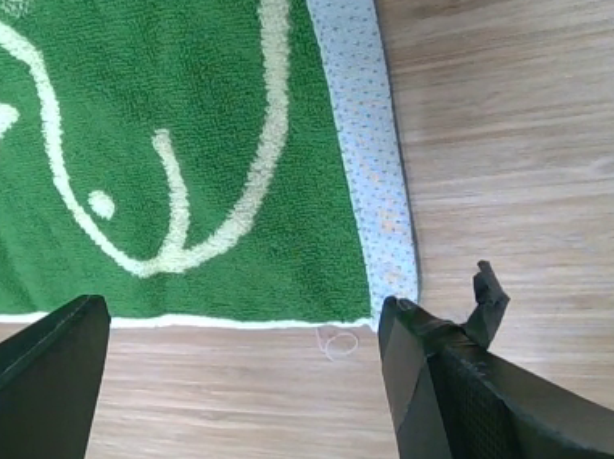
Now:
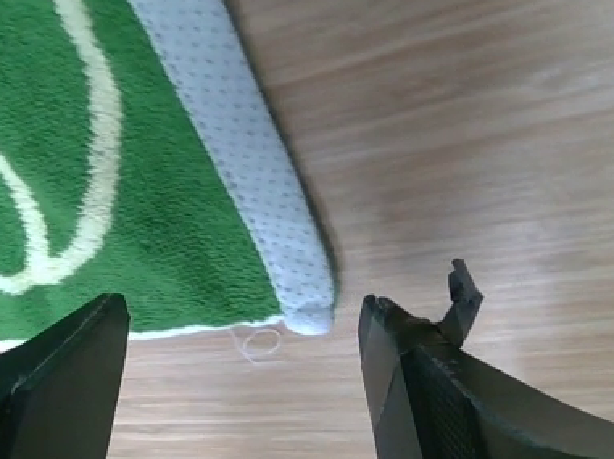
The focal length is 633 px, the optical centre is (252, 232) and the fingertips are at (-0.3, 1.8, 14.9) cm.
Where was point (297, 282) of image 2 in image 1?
[390, 292]
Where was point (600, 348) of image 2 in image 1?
[612, 376]
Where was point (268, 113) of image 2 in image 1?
[399, 159]
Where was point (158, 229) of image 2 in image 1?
[287, 236]
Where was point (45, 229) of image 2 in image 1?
[188, 225]
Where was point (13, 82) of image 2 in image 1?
[207, 109]
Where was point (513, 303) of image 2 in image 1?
[550, 331]
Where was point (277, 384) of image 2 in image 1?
[342, 382]
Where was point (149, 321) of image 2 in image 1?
[254, 312]
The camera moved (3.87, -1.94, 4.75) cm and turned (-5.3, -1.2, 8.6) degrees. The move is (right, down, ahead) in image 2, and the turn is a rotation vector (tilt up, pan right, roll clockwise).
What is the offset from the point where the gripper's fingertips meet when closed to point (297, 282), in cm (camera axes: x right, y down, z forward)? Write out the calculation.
Match in image 1: (390, 292)
Lens distortion: small
Without the rotation = (390, 292) rotated by (5.3, 1.2, -8.6) degrees = (407, 211)
Parallax in x = 407 − 297 = 110 px
Pixels from centre = 407 − 252 = 155 px
Depth = (focal length × move right − pixels from centre × move ahead) ÷ parallax = (633 × 3.87 − 155 × 4.75) ÷ 110 = (2449.71 − 736.25) ÷ 110 = 1713.46 ÷ 110 = 15.6 cm
Right of the camera = (x − centre x) × depth ÷ focal length = (297 − 252) × 15.6 ÷ 633 = 1.1 cm
Down from the camera = (y − centre y) × depth ÷ focal length = (282 − 232) × 15.6 ÷ 633 = 1.2 cm
From the fingertips = (right, down, depth) − fingertips = (1.1, 1.2, 15.6) − (-0.3, 1.8, 14.9) = (1.4, -0.6, 0.7) cm
Between the fingers? maybe
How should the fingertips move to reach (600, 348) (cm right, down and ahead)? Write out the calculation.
Match in image 1: (612, 376)
Lens distortion: small
Without the rotation = (612, 376) rotated by (5.3, 1.2, -8.6) degrees = (638, 261)
Parallax in y = 261 − 348 = -87 px
Pixels from centre = 261 − 232 = 29 px
Depth = (focal length × move down − pixels from centre × move ahead) ÷ parallax = (633 × (-1.94) − 29 × 4.75) ÷ (-87) = (-1228.02 − 137.75) ÷ (-87) = -1365.77 ÷ (-87) = 15.7 cm
Right of the camera = (x − centre x) × depth ÷ focal length = (600 − 252) × 15.7 ÷ 633 = 8.6 cm
Down from the camera = (y − centre y) × depth ÷ focal length = (348 − 232) × 15.7 ÷ 633 = 2.9 cm
From the fingertips = (right, down, depth) − fingertips = (8.6, 2.9, 15.7) − (-0.3, 1.8, 14.9) = (8.9, 1.1, 0.8) cm
Between the fingers? no
